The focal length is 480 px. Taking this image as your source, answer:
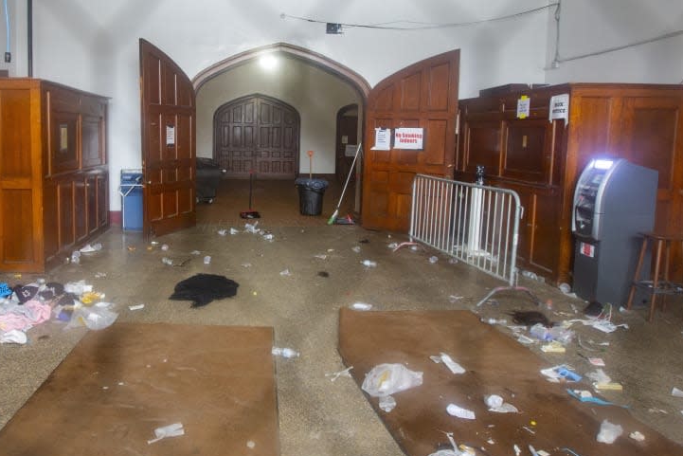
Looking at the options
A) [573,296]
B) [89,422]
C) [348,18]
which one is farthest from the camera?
[348,18]

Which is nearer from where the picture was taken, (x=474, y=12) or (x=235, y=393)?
(x=235, y=393)

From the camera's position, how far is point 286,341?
3322 millimetres

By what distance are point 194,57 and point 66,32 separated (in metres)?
1.89

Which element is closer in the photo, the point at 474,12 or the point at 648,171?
the point at 648,171

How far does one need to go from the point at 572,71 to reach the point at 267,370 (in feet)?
20.2

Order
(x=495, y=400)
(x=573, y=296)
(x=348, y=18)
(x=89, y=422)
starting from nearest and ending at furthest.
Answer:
1. (x=89, y=422)
2. (x=495, y=400)
3. (x=573, y=296)
4. (x=348, y=18)

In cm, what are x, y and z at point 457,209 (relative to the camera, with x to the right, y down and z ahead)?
(137, -25, 631)

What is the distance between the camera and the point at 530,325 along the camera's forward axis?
3.95m

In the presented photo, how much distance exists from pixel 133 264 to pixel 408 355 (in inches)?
122

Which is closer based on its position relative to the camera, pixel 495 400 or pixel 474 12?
pixel 495 400

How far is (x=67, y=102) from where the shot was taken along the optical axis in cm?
475

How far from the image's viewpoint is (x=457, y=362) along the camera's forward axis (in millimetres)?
3218

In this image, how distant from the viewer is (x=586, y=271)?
4.54 meters

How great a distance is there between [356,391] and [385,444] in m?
0.47

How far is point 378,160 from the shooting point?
23.1 feet

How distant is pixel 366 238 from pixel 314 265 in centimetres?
165

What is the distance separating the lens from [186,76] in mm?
6525

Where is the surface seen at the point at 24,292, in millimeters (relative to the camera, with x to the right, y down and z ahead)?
(-2583, 530, 3585)

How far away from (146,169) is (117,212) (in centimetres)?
159

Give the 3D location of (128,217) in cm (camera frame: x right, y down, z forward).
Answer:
(-308, -15, 651)

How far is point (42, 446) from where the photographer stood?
2008 mm

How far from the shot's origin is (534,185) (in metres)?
5.23
